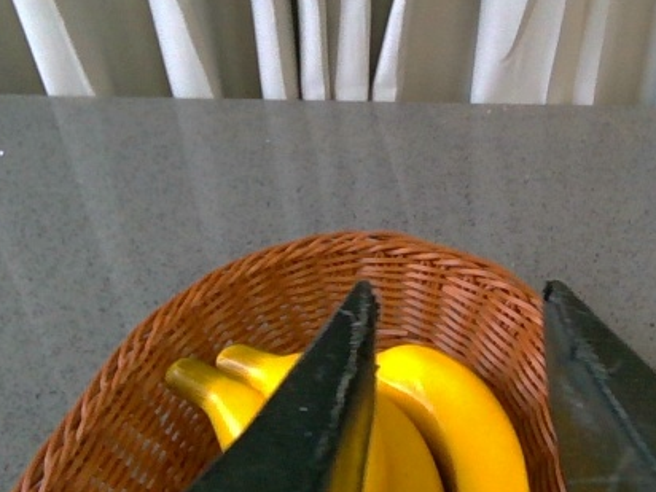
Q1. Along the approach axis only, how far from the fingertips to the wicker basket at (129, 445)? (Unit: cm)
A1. 10.6 centimetres

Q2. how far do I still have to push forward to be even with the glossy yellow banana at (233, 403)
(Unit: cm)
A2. 11.2 centimetres

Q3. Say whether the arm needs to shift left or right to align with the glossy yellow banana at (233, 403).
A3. Left

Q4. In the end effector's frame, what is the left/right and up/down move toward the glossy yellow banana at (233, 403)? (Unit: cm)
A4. 8.6 centimetres to the left, 16.6 centimetres down

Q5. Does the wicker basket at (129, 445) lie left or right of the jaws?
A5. Left

